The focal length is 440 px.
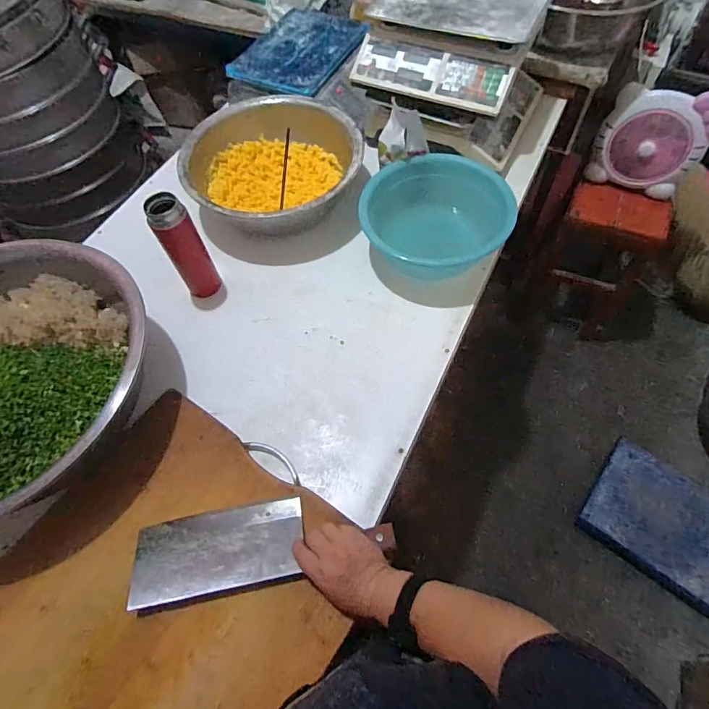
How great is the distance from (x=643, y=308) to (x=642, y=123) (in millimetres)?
814

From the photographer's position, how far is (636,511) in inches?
49.36

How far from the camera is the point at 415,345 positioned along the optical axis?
77.1 centimetres

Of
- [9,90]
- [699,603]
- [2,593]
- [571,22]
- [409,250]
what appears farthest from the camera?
[9,90]

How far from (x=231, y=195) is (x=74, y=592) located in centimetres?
76.5

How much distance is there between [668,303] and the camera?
64.86 inches

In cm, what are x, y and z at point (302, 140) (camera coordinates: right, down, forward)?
(-11.9, -48.6, 99.4)

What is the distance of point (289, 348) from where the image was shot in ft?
2.582

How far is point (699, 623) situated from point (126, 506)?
138.8 centimetres

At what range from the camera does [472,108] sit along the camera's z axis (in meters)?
0.854

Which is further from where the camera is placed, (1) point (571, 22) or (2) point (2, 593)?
(1) point (571, 22)

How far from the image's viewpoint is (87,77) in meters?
1.407

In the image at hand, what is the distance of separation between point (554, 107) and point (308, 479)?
3.444 ft

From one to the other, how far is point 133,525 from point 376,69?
948 millimetres

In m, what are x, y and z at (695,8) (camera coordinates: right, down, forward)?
(1.209, -1.227, 1.548)

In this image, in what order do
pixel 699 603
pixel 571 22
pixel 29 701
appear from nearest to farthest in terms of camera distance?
pixel 29 701
pixel 571 22
pixel 699 603

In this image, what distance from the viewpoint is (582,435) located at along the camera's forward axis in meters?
1.573

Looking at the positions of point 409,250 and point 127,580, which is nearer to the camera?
point 127,580

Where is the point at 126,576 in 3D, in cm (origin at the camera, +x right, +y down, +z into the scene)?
(-31.1, 30.3, 59.6)

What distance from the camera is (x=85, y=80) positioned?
4.621 feet

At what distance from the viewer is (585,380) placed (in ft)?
5.279

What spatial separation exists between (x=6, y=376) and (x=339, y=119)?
2.505ft
